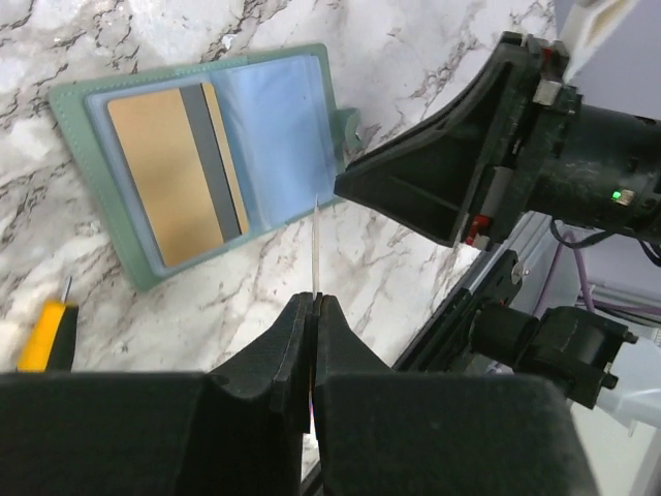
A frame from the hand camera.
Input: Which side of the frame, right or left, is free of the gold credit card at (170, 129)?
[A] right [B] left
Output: A
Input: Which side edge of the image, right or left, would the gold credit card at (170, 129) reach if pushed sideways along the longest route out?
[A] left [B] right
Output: B
